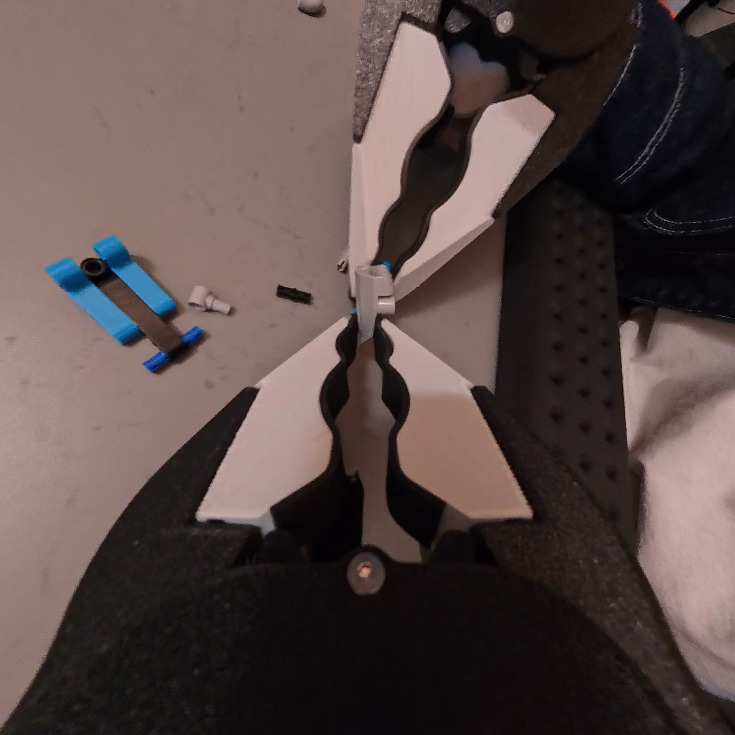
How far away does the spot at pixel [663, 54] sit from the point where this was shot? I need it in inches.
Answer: 7.9
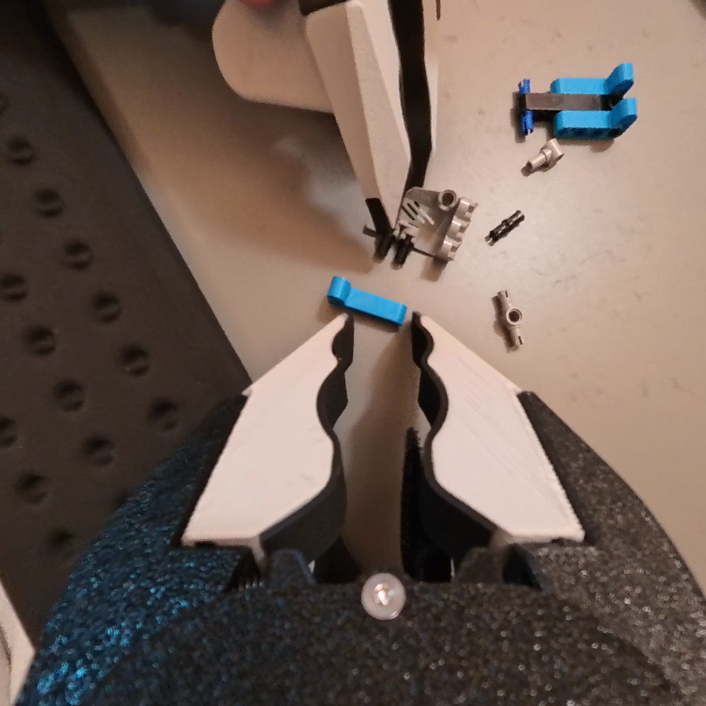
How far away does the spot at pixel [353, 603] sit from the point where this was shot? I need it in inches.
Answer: 2.0
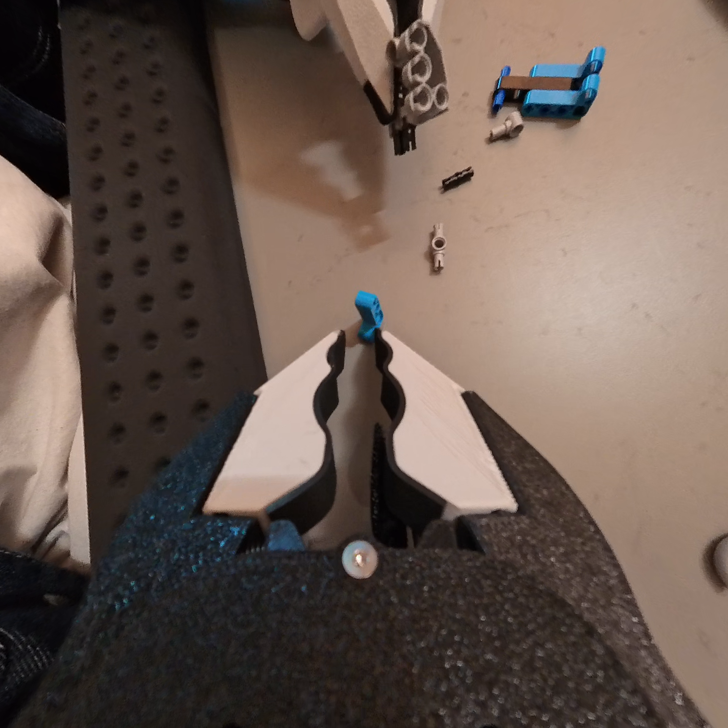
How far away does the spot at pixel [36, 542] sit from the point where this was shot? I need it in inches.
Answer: 8.2
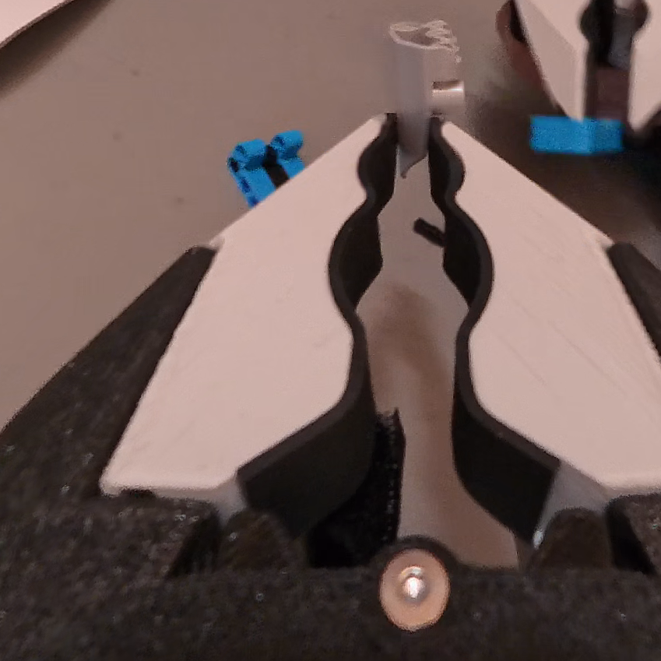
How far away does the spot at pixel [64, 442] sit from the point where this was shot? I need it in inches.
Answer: 3.0
